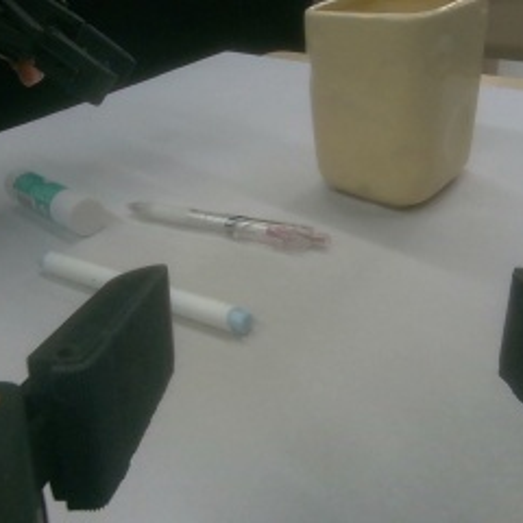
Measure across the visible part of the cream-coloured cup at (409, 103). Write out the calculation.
Actual size ≈ 9.8 cm
Opposite edges: (312, 103), (476, 103)
Size in the image = 476 - 312 = 164 px
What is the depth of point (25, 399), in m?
0.063
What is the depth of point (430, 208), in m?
0.297
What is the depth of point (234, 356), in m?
0.214
